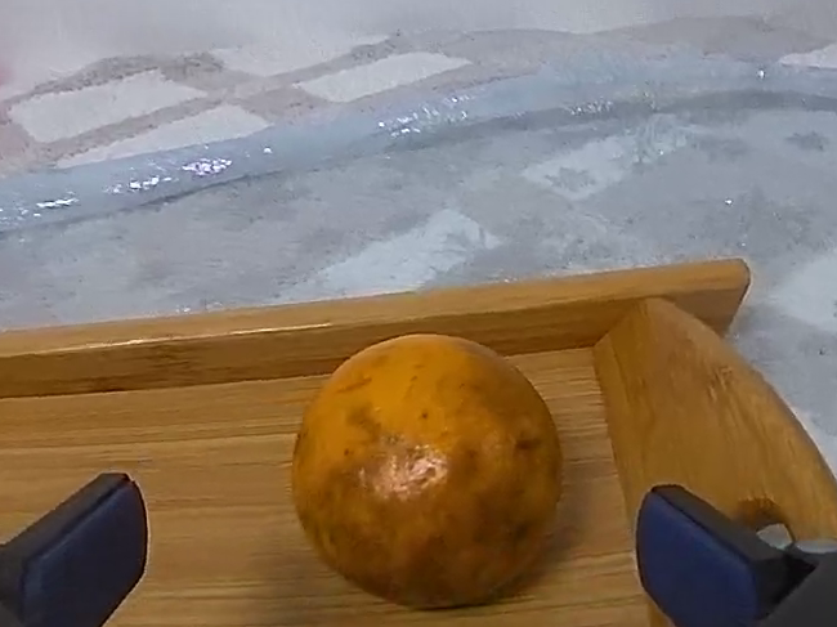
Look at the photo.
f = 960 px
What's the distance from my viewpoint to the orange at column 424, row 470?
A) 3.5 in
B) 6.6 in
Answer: B) 6.6 in
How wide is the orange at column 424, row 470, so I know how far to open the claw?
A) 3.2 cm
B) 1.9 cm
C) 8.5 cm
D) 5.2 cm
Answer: D) 5.2 cm
